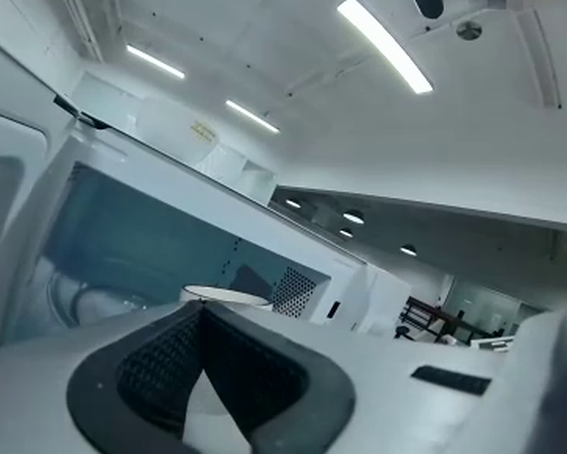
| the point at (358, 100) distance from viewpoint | 12.6 ft. |
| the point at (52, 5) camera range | 4.5 ft. |
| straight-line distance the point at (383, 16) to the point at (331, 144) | 8.7 ft. |
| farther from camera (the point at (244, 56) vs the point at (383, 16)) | The point at (244, 56). |
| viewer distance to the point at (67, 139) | 0.3 ft. |
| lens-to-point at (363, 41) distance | 8.6 ft. |
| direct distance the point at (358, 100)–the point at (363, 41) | 4.1 ft. |
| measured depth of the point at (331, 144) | 15.4 ft. |
